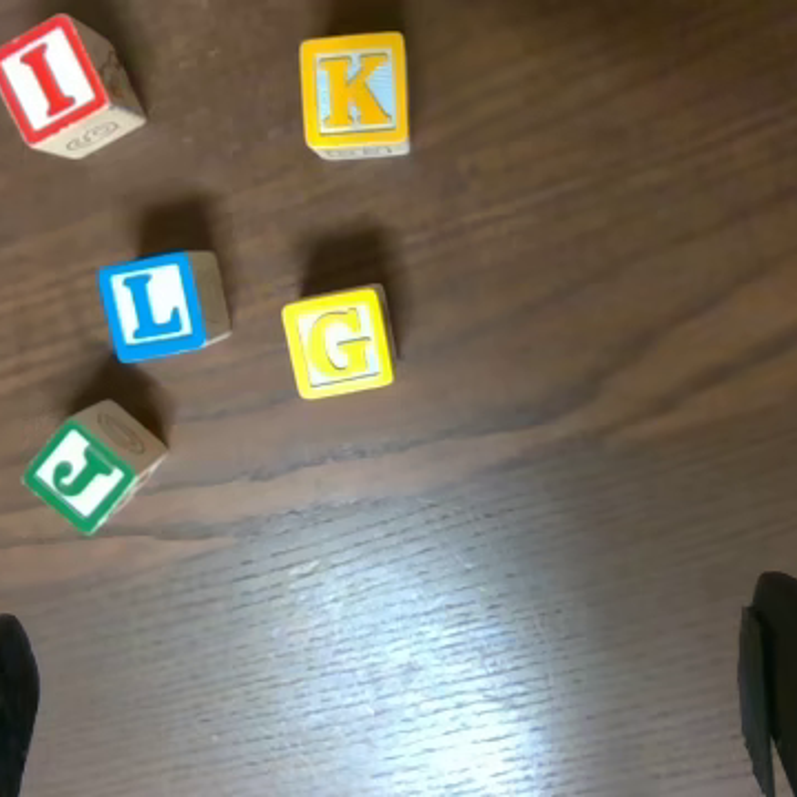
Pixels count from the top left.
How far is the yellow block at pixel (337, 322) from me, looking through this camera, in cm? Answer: around 22 centimeters
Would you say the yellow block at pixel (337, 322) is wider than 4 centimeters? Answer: no
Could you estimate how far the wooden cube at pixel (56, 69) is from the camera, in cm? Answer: around 21 centimeters
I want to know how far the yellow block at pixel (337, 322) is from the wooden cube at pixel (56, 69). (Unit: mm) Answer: around 112 millimeters
